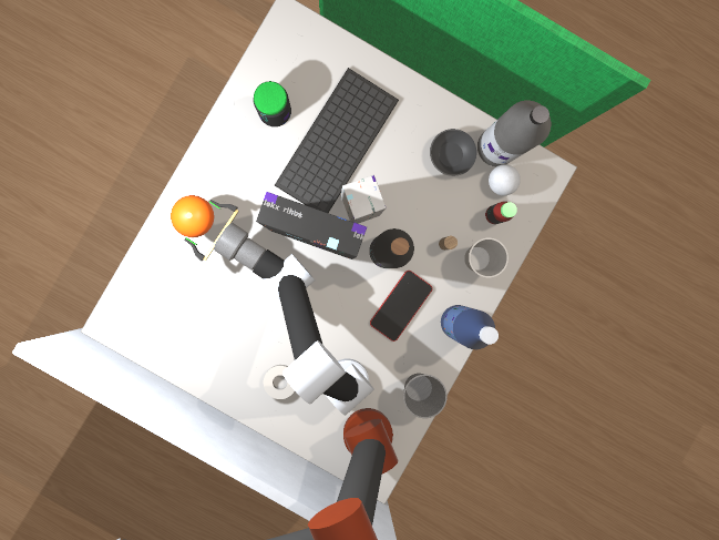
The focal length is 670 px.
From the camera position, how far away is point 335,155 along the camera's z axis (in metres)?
1.45

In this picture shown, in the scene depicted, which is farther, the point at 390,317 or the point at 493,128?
the point at 390,317

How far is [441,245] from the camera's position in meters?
1.44

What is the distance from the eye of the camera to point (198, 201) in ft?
4.27

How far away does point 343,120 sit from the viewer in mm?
1452

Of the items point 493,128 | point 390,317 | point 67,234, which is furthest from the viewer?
point 67,234

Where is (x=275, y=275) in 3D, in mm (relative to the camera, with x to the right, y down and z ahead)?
(-165, 11, 1321)

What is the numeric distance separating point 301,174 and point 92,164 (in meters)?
0.93

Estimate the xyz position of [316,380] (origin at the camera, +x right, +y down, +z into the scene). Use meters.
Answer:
(-0.069, 0.177, 1.077)

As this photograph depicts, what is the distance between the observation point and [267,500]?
207.7cm

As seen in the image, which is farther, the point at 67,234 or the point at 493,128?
the point at 67,234

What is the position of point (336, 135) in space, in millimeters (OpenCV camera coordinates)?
(-50, -289, 1451)

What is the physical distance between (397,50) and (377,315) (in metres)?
0.86

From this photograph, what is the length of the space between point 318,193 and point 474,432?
3.412 feet

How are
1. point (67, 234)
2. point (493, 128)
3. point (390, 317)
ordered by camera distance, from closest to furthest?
point (493, 128)
point (390, 317)
point (67, 234)

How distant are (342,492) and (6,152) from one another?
1.61m

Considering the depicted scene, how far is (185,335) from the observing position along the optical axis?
1452mm

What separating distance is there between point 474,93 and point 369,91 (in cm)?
56.3

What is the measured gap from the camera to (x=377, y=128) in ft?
4.77

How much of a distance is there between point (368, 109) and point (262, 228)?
0.35m

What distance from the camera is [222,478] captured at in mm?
2071

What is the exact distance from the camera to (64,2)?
2.05 m
